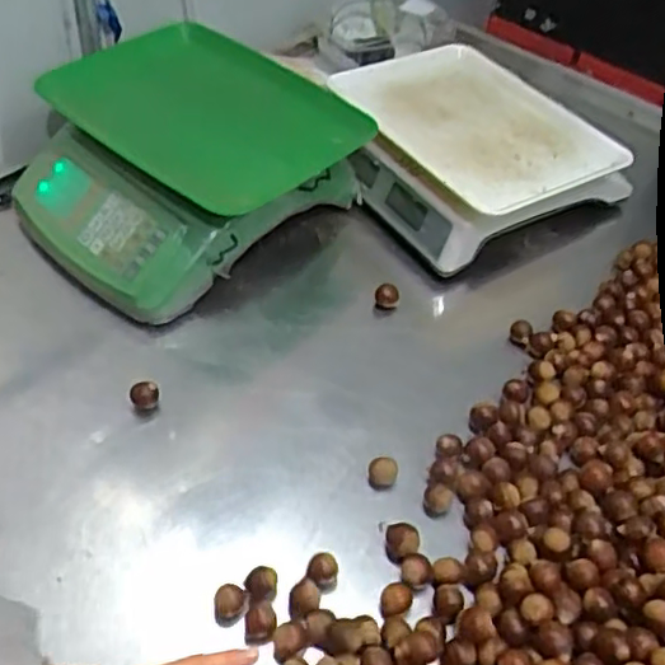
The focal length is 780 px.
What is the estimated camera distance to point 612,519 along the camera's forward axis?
1.911 feet

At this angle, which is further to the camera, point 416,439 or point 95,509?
point 416,439

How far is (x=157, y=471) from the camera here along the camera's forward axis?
605mm

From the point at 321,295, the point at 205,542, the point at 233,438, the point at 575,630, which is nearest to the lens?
the point at 575,630

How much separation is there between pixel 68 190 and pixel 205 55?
0.198m

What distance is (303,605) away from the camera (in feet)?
1.733

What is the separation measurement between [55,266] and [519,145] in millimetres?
492

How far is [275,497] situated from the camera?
0.600m

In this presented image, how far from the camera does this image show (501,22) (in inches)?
62.03

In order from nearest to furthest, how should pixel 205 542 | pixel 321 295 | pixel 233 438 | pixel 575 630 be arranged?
pixel 575 630, pixel 205 542, pixel 233 438, pixel 321 295

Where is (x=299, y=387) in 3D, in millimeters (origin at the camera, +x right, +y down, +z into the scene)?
(-29, 48, 680)

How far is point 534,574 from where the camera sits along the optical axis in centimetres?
55.0

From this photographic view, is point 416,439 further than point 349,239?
No

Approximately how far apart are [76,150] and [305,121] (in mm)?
223

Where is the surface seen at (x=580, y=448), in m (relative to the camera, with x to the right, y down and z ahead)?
(0.204, 0.095, 0.643)

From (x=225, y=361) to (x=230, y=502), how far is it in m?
0.153

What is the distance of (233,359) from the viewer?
0.707 meters

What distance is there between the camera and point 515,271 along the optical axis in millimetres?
852

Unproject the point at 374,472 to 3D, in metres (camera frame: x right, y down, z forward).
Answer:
(0.033, 0.110, 0.611)

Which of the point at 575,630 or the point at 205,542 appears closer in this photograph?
the point at 575,630

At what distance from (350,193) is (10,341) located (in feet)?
1.232

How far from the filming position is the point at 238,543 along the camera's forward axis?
575 millimetres

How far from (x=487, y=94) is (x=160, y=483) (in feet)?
1.916
